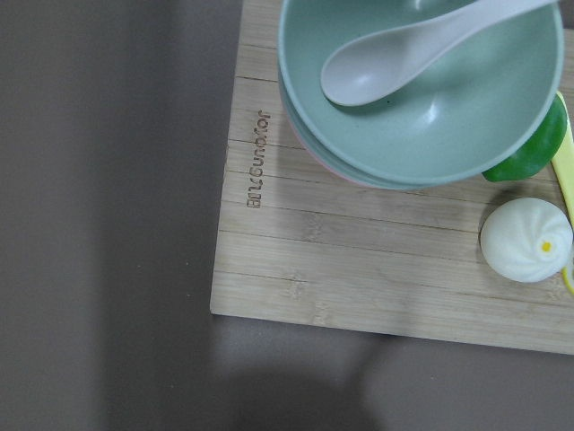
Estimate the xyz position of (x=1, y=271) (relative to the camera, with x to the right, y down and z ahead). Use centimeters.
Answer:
(-22.6, 4.5, 32.5)

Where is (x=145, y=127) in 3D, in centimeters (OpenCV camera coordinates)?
(-10.8, -6.6, 31.4)

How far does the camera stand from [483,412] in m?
0.334

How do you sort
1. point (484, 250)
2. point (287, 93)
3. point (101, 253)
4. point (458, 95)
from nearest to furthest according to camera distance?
point (287, 93) < point (458, 95) < point (484, 250) < point (101, 253)

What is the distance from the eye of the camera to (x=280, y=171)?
0.992ft

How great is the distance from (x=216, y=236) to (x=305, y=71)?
0.150 meters

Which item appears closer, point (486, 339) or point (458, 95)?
point (458, 95)

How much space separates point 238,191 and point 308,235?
2.42 inches

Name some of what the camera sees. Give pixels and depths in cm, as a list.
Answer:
- wooden board [360,269]: 31.0 cm

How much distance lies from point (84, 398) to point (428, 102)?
0.339 metres

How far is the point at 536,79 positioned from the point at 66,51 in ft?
1.022

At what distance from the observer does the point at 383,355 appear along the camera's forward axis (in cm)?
33.0

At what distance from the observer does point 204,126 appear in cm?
31.3

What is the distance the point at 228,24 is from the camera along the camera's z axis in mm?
306

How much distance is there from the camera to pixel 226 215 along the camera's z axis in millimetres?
306

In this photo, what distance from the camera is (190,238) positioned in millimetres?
322

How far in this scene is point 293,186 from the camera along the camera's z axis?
0.303 meters
